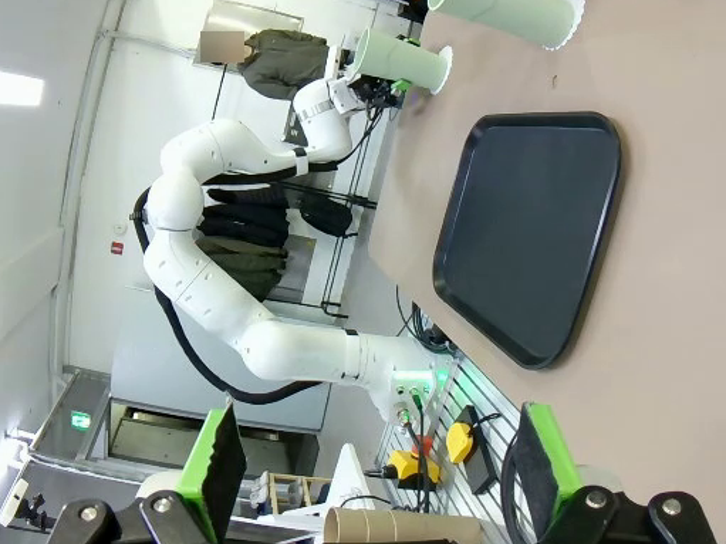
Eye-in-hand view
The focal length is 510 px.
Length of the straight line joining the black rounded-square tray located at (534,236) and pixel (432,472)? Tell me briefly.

1.9 feet or so.

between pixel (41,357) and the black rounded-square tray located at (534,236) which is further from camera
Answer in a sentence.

Pixel (41,357) is further.

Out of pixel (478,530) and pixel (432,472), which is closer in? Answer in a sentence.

The nearer one is pixel (478,530).

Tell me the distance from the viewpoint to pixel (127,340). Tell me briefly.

Estimated at 13.2 feet.

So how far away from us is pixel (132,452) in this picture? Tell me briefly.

Depth: 14.5 feet.

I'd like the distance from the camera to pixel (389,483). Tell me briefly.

3.6 feet, roughly.

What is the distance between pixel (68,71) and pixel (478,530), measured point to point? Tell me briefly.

Looks like 12.8 feet.

